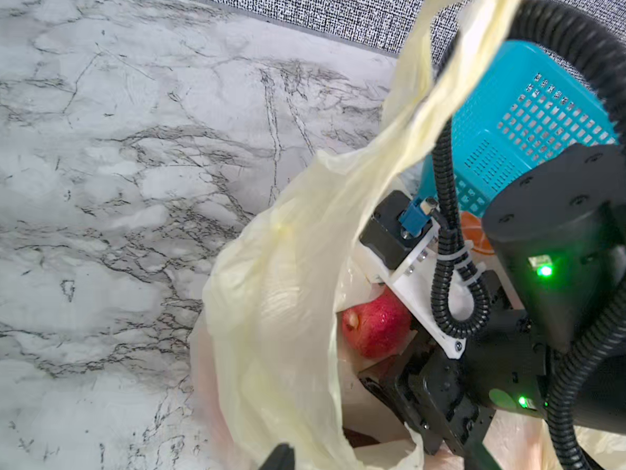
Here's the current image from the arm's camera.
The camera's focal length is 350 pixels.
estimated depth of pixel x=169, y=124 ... 36.0 cm
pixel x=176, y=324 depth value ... 27.9 cm
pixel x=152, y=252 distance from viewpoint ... 30.2 cm
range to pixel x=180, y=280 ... 29.5 cm
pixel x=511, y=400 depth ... 15.3 cm
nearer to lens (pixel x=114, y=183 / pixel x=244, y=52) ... Pixel x=114, y=183
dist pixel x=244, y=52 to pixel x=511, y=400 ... 41.6 cm
